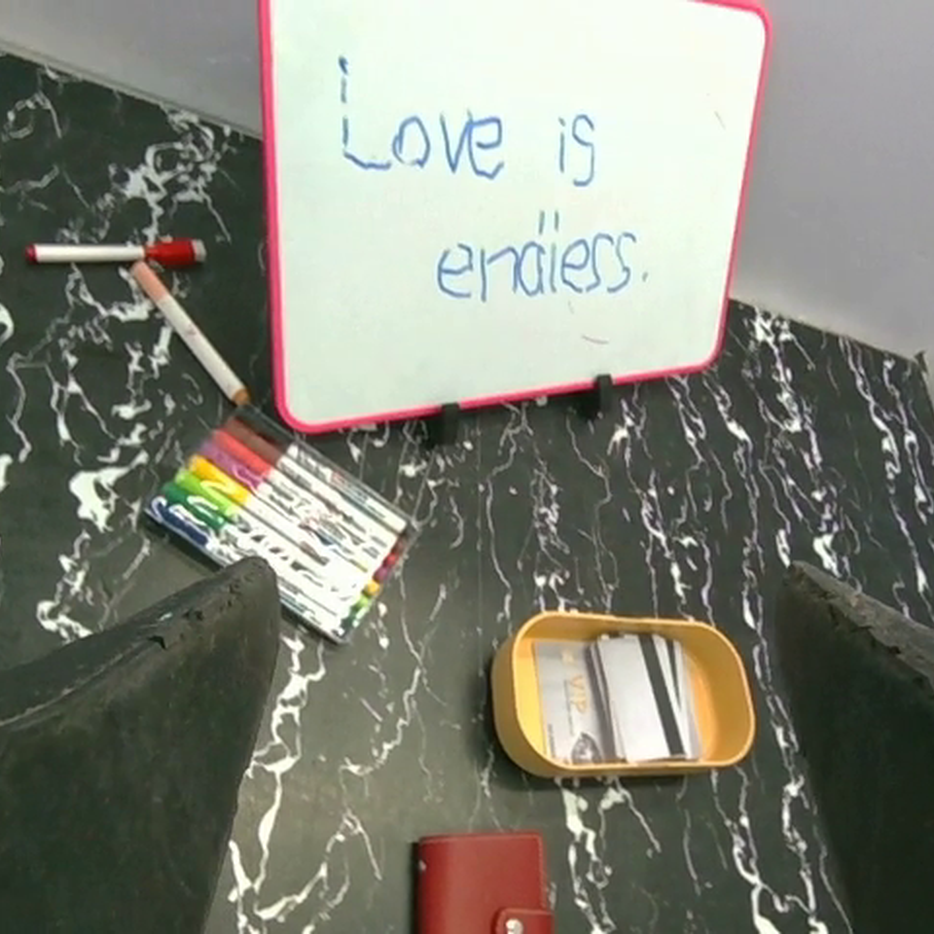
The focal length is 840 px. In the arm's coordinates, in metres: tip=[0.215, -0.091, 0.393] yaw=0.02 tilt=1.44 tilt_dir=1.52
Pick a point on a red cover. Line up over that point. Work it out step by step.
Red cover: pixel (483, 894)
Spot straight below the gripper: (199, 842)
Offset right in the image ≈ 0.155 m
Offset up in the image ≈ -0.020 m
Image right, in the arm's axes = (cos(yaw), sin(yaw)) = (cos(0.02), sin(0.02)) = (1.000, 0.020)
Image up, in the arm's axes = (-sin(yaw), cos(yaw)) = (-0.020, 1.000)
Move = offset right × image right + offset up × image up = 0.155 × (1.000, 0.020) + (-0.020) × (-0.020, 1.000) = (0.155, -0.017) m
New position = tip + move = (0.215, -0.091) + (0.155, -0.017) = (0.370, -0.108) m
Distance to move = √(0.155² + (-0.017)²) = 0.156 m
Lined up before moving (within 0.02 m)? 0.156 ≥ 0.02, so no
